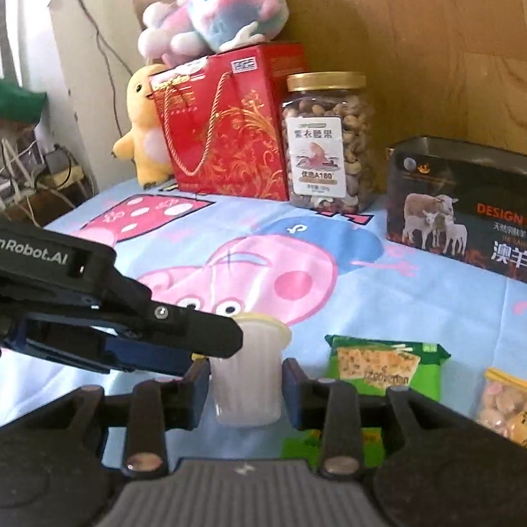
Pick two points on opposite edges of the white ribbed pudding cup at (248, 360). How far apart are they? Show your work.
Real span ≈ 4.9 cm
Endpoints: (240, 426), (255, 313)
Span in the image = √((255 − 240)² + (426 − 313)²) = 114 px
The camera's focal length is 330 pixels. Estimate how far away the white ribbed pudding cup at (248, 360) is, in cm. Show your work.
Depth = focal length × real span / span in the image = 330 × 4.9 / 114 = 14.2 cm
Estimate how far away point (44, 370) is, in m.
0.21
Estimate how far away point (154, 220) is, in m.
0.41
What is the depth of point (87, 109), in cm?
61.6
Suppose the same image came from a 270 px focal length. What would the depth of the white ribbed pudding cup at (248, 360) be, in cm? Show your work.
Depth = focal length × real span / span in the image = 270 × 4.9 / 114 = 11.6 cm
